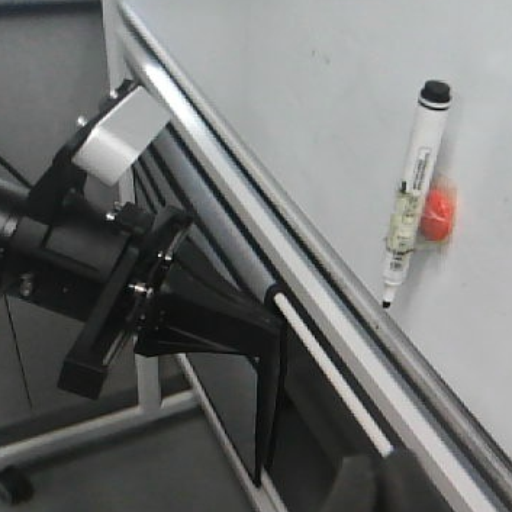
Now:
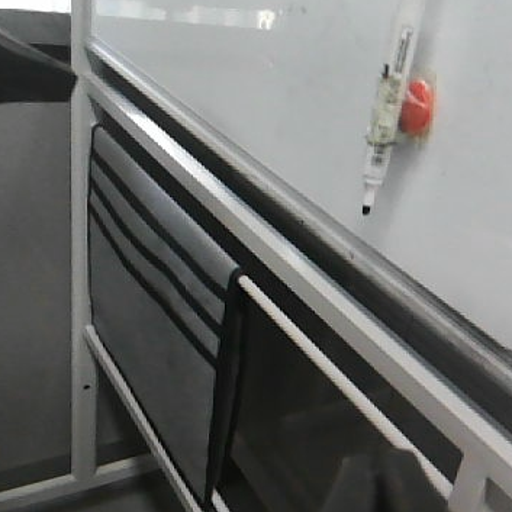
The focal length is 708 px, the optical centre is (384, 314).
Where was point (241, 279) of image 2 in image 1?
[277, 296]
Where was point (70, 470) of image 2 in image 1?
[137, 403]
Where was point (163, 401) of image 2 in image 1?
[212, 377]
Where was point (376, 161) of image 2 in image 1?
[395, 266]
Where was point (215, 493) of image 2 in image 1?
[263, 473]
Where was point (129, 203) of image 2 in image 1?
[171, 188]
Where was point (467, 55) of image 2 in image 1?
[487, 181]
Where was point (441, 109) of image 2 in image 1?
[462, 222]
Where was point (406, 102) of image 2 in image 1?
[425, 216]
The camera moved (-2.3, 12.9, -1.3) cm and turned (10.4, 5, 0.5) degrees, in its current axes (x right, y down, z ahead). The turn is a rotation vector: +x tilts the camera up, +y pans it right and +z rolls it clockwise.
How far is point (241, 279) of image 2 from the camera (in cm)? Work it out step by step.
In image 1: (277, 296)
Lens distortion: small
With the camera's turn undone = (277, 296) rotated by (-10.4, -5, -0.5) degrees = (211, 428)
Parallax in y = 428 - 279 = 149 px
Pixels from centre = 428 - 314 = 114 px
Depth = (focal length * move down - pixels from centre * move ahead) / parallax = (708 * 12.9 - 114 * (-1.3)) / 149 = (9133.2 - (-148.2)) / 149 = 9281.4 / 149 = 62.3 cm
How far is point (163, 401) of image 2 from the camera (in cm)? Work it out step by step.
In image 1: (212, 377)
Lens distortion: small
With the camera's turn undone = (212, 377) rotated by (-10.4, -5, -0.5) degrees = (139, 516)
Parallax in y = 516 - 401 = 115 px
Pixels from centre = 516 - 314 = 202 px
Depth = (focal length * move down - pixels from centre * move ahead) / parallax = (708 * 12.9 - 202 * (-1.3)) / 115 = (9133.2 - (-262.6)) / 115 = 9395.8 / 115 = 81.7 cm
